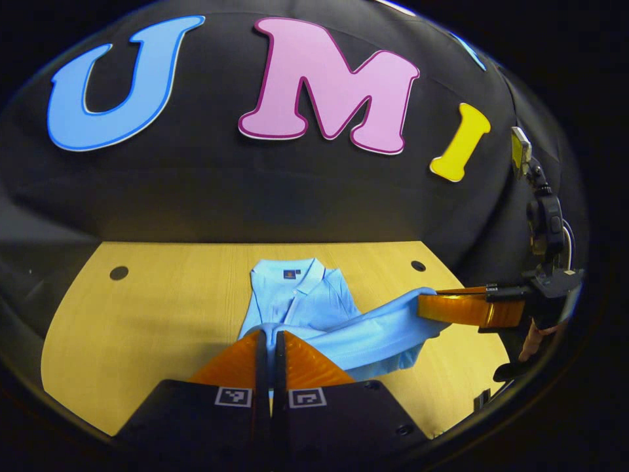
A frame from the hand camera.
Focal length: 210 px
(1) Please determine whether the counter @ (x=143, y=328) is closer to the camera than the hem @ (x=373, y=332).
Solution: No.
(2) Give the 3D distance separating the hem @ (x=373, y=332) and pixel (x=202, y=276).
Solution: 0.364 meters.
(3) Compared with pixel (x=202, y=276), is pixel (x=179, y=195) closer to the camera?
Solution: Yes.
